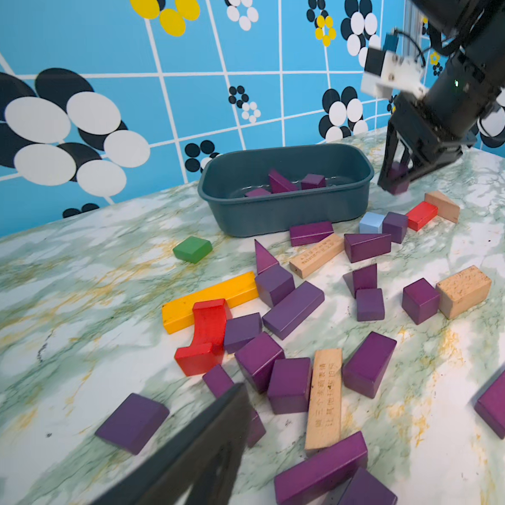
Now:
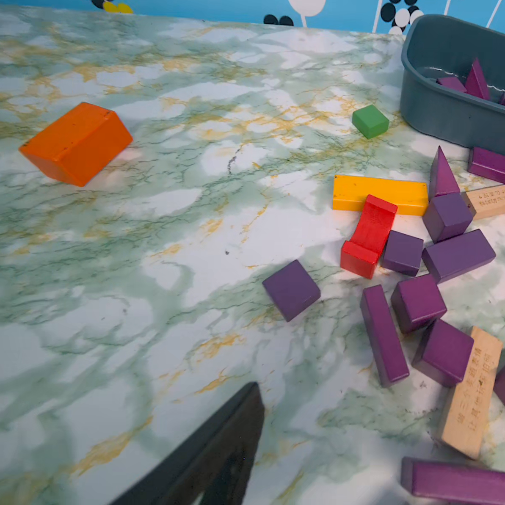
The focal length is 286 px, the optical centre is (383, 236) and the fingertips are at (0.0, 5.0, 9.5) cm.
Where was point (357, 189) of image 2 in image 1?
[187, 305]
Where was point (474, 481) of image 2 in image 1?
[328, 457]
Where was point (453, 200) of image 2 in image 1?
[273, 271]
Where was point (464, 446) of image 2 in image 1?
[325, 442]
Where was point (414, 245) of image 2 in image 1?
[252, 320]
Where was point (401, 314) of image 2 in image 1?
[251, 379]
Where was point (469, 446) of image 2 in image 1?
[329, 439]
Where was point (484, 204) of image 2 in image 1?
[306, 261]
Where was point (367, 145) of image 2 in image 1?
[195, 268]
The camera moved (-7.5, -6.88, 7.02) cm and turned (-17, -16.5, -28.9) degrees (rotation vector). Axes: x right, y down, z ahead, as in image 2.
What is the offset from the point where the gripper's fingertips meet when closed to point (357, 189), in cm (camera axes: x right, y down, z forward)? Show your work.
Same point in image 1: (187, 305)
Lens distortion: small
With the camera's turn undone = (187, 305) rotated by (17, 16.5, 28.9) degrees = (298, 147)
Parallax in x = 298 - 357 = -59 px
Pixels from centre = 298 - 383 = -85 px
Depth = (focal length · move right - pixels from centre · move ahead) / parallax = (286 · (-7.5) - (-85) · 7.02) / (-59) = (-2145 - (-596.7)) / (-59) = -1548.3 / (-59) = 26.2 cm
Right of the camera ≈ -2.4 cm
Down from the camera ≈ -4.0 cm
From the fingertips = (right, down, depth) - fingertips = (-2.4, -4.0, 26.2) - (0.0, 5.0, 9.5) = (-2.4, -9.0, 16.7) cm
Between the fingers? no
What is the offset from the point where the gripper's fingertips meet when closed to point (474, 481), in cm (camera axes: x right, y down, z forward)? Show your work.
Same point in image 1: (328, 457)
Lens distortion: small
With the camera's turn undone = (328, 457) rotated by (17, 16.5, 28.9) degrees = (348, 316)
Parallax in y = 316 - 481 = -165 px
Pixels from centre = 316 - 236 = 80 px
Depth = (focal length · move down - pixels from centre · move ahead) / parallax = (286 · (-6.88) - 80 · 7.02) / (-165) = (-1967.68 - 561.6) / (-165) = -2529.28 / (-165) = 15.3 cm
Right of the camera ≈ 4.9 cm
Down from the camera ≈ 12.4 cm
From the fingertips = (right, down, depth) - fingertips = (4.9, 12.4, 15.3) - (0.0, 5.0, 9.5) = (4.9, 7.4, 5.8) cm
Between the fingers? no
